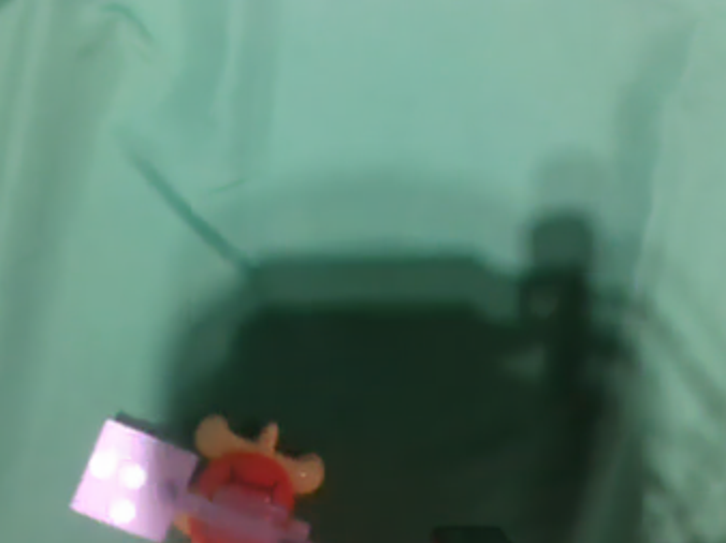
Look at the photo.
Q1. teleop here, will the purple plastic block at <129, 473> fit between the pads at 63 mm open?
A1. yes

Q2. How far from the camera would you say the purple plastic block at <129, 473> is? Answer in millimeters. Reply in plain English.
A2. The purple plastic block at <129, 473> lies at roughly 423 mm from the camera.

